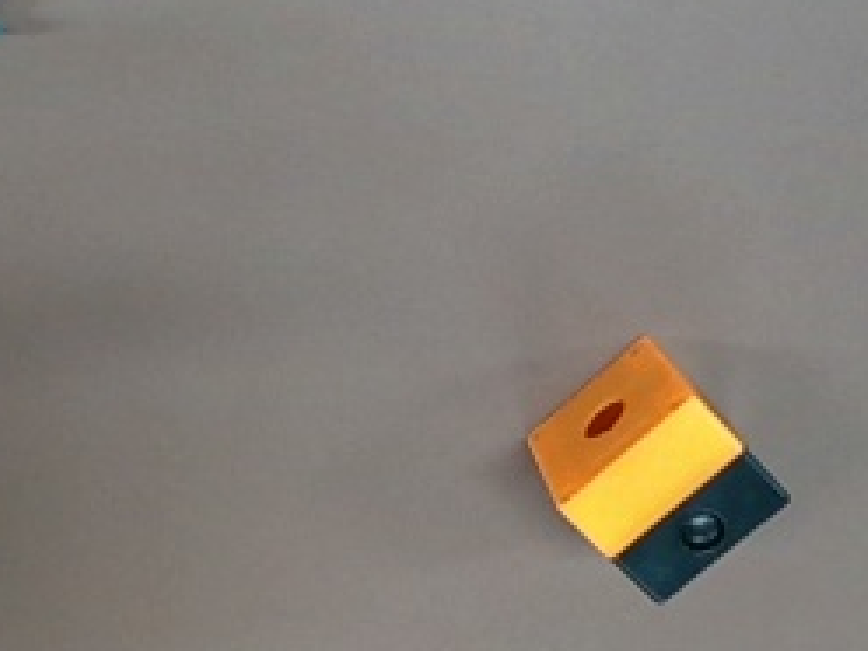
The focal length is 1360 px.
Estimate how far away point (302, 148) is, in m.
0.58
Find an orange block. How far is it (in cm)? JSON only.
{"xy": [638, 439], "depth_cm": 54.5}
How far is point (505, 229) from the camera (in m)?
0.59
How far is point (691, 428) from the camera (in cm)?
53.9
